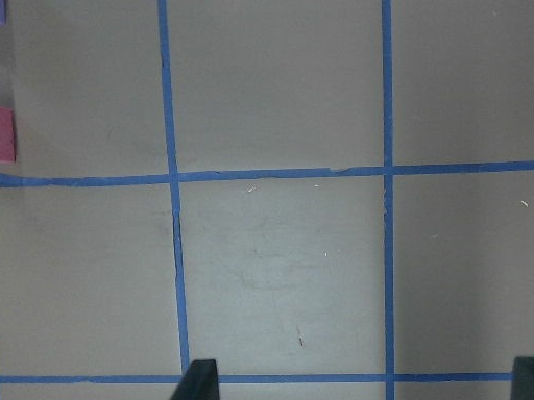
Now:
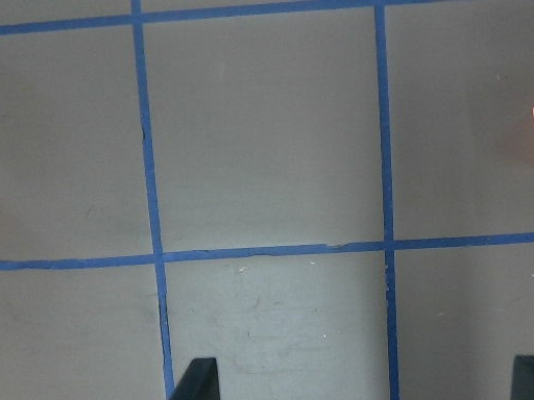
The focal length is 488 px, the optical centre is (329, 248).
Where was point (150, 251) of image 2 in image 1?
[166, 171]
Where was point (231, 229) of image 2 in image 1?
[241, 152]
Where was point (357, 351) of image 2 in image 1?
[355, 270]
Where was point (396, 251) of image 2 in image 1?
[395, 176]
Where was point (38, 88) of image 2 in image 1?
[65, 14]
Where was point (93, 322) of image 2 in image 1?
[111, 237]
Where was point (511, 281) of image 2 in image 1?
[501, 207]
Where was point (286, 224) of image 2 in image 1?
[293, 148]
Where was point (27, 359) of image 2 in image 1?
[50, 271]
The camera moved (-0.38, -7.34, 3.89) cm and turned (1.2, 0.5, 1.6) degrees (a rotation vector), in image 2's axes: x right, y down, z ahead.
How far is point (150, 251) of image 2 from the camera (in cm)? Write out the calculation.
In image 1: (166, 171)
Lens distortion: small
Corrected for the turn = (166, 171) rotated by (-1.2, -0.5, -1.6) degrees = (160, 186)
Disparity in y = 186 - 251 = -65 px
Pixels from centre = 186 - 248 = -62 px
Depth = (focal length * move down - pixels from centre * move ahead) / disparity = (488 * (-7.34) - (-62) * 3.89) / (-65) = (-3581.92 - (-241.18)) / (-65) = -3340.74 / (-65) = 51.4 cm
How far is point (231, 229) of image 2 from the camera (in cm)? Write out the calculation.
In image 1: (241, 152)
Lens distortion: small
Corrected for the turn = (241, 152) rotated by (-1.2, -0.5, -1.6) degrees = (234, 165)
Disparity in y = 165 - 229 = -64 px
Pixels from centre = 165 - 248 = -83 px
Depth = (focal length * move down - pixels from centre * move ahead) / disparity = (488 * (-7.34) - (-83) * 3.89) / (-64) = (-3581.92 - (-322.87)) / (-64) = -3259.05 / (-64) = 50.9 cm
